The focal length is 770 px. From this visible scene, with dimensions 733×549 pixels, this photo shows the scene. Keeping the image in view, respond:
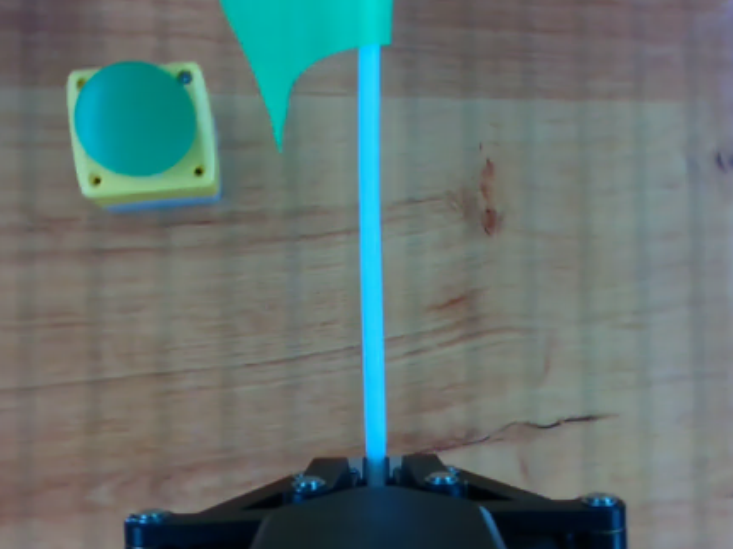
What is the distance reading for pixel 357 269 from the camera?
50.1 centimetres

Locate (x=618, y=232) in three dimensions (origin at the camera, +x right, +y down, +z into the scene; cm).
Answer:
(17.3, -2.9, 52.5)

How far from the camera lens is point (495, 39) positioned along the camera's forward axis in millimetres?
519

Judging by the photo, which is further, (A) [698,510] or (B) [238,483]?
(A) [698,510]

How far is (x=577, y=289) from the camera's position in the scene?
52.0 cm

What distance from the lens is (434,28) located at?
1.688 feet

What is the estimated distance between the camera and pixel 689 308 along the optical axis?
0.53 m

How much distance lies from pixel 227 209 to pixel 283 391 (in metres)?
0.12

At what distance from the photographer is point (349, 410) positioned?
49.7cm

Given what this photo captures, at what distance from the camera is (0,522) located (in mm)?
464

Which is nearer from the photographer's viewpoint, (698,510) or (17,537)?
(17,537)

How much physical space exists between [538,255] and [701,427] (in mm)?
165

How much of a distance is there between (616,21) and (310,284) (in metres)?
0.28

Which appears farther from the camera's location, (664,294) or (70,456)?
(664,294)

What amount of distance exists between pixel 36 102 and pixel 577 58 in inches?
13.93

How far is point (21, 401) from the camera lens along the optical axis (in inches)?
18.47

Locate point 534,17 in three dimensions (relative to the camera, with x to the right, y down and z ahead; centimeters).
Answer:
(11.5, -17.5, 52.3)

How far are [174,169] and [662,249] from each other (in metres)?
0.33

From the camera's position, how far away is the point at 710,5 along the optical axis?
54.0 centimetres

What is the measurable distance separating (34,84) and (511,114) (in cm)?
30.5

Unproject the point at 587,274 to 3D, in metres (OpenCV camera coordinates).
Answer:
(0.151, 0.000, 0.521)
